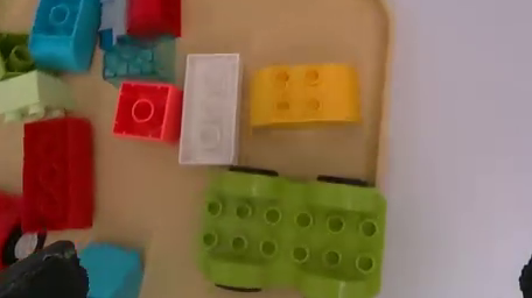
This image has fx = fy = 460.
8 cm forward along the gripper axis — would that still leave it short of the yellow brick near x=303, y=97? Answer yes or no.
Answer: Yes.
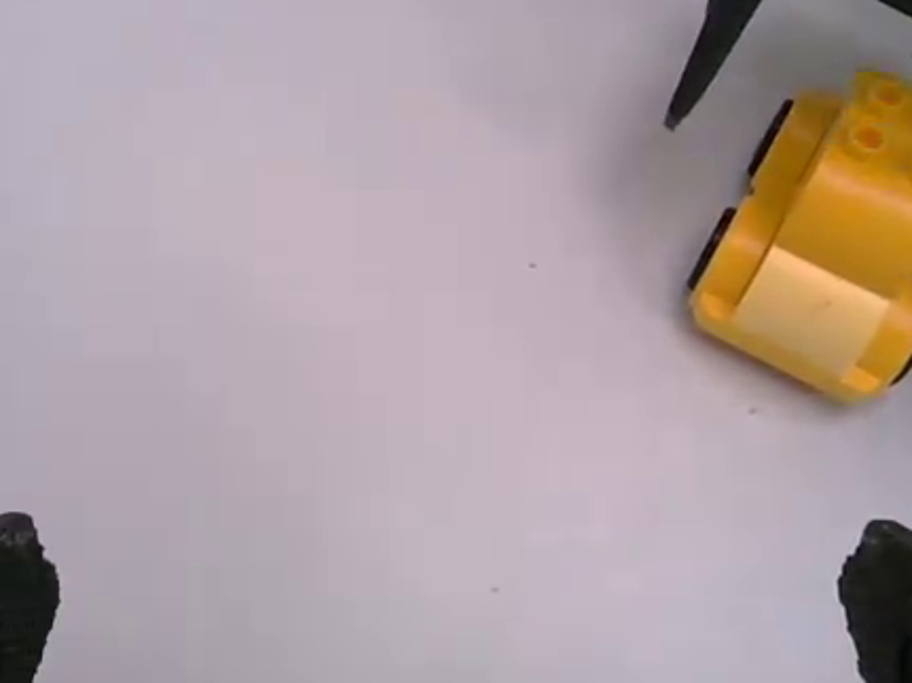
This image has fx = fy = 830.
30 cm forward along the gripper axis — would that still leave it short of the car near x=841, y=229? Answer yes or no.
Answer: No.
